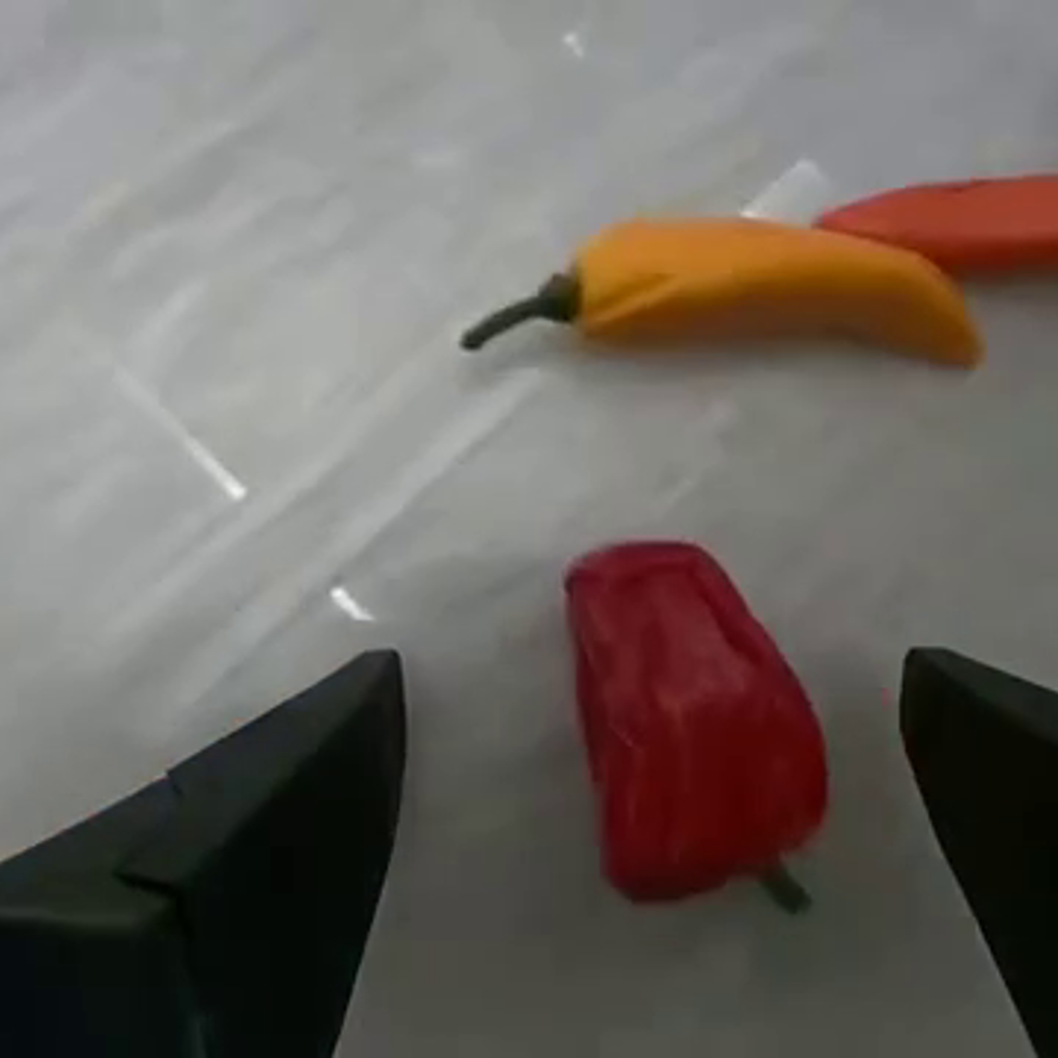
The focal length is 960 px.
What's the grasp width for the small red pepper at <706, 747>? Answer: 0.9 inches
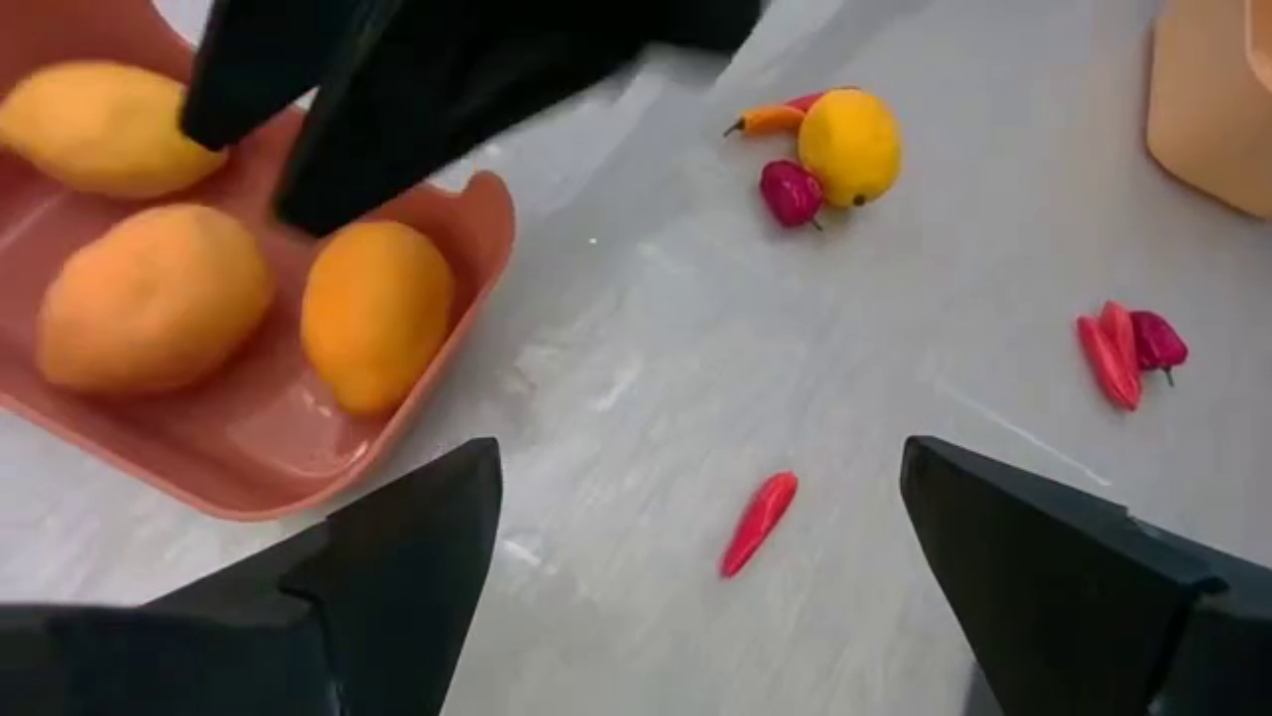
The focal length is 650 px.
What's the grasp width for the lemon at <849, 132>? Answer: 2.1 inches
